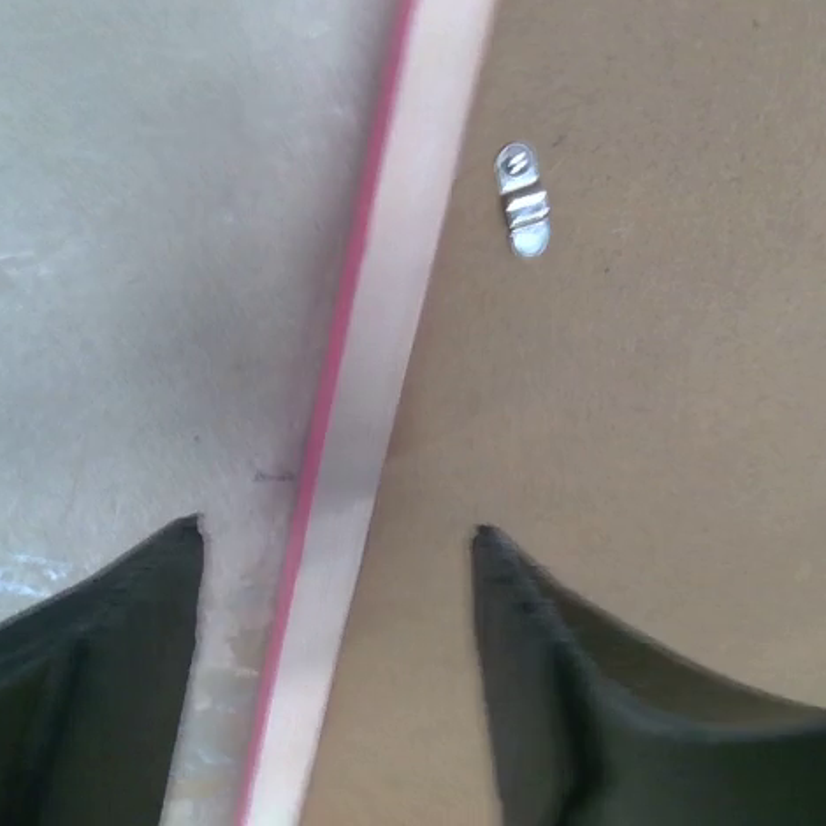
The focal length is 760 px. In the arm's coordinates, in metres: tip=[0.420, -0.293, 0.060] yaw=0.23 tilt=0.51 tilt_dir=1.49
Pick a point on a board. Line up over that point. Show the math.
Board: at (765, 422)
Where the gripper would land: (317, 457)
Offset right in the picture ≈ 0.113 m
Offset up in the picture ≈ 0.006 m
Picture right, in the arm's axes = (cos(yaw), sin(yaw)) = (cos(0.23), sin(0.23)) = (0.974, 0.228)
Picture up, in the arm's axes = (-sin(yaw), cos(yaw)) = (-0.228, 0.974)
Move = offset right × picture right + offset up × picture up = 0.113 × (0.974, 0.228) + 0.006 × (-0.228, 0.974) = (0.109, 0.032) m
Goal = tip + move = (0.420, -0.293) + (0.109, 0.032) = (0.529, -0.261) m
Length of the move = √(0.109² + 0.032²) = 0.114 m
Lined up before the move (within 0.02 m)? 0.114 ≥ 0.02, so no
